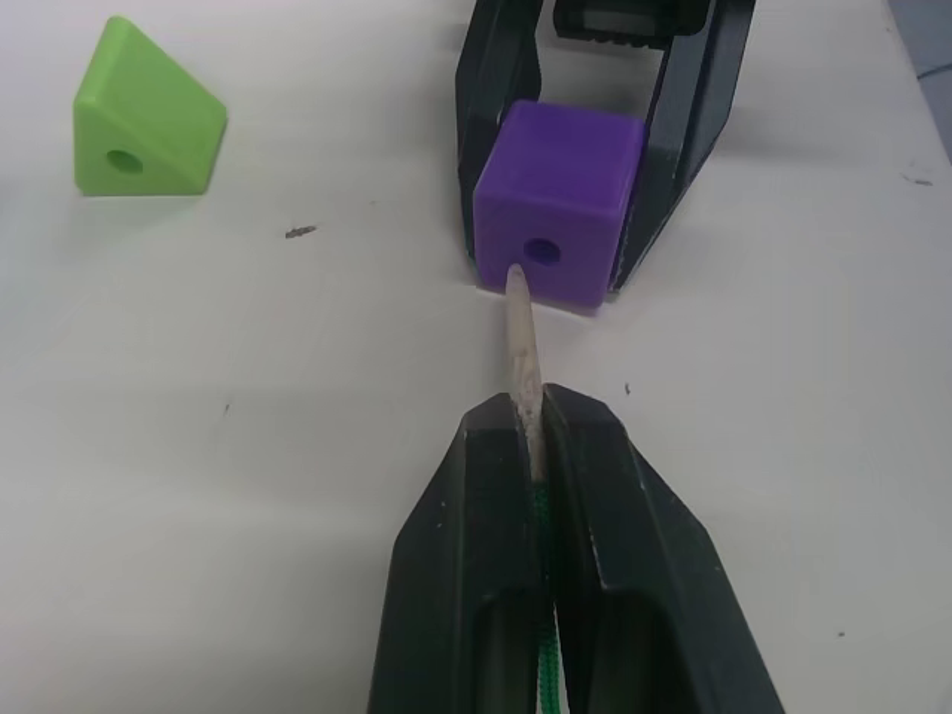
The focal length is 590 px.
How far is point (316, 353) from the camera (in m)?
0.118
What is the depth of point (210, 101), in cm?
14.7
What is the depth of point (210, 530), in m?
0.102
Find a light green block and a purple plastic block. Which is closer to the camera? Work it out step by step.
Light green block: at (146, 125), depth ≈ 12.8 cm
Purple plastic block: at (554, 189), depth ≈ 10.5 cm
Compare the depths: 10.5 < 12.8
Closer: purple plastic block
